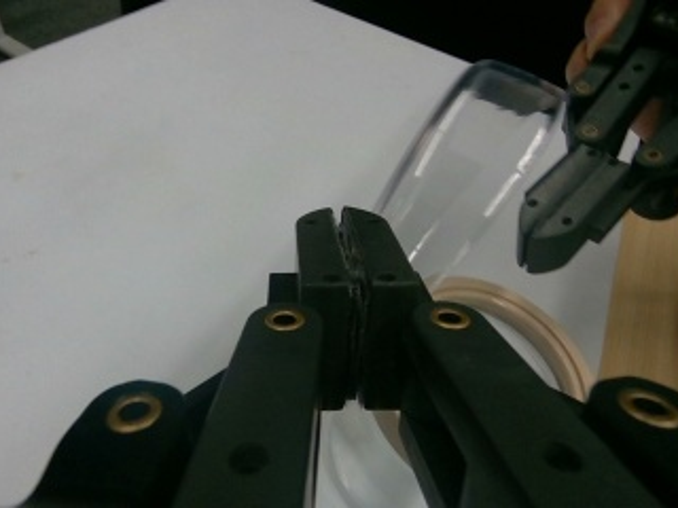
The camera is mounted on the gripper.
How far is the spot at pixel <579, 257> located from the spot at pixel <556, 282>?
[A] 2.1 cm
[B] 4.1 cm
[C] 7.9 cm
B

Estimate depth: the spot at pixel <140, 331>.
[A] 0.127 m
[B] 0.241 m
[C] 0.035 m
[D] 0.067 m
B

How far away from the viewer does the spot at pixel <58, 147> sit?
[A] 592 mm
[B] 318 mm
B

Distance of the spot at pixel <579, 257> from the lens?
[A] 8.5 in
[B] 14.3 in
B

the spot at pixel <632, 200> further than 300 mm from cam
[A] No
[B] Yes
A

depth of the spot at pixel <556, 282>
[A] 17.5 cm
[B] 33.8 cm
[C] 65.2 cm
B

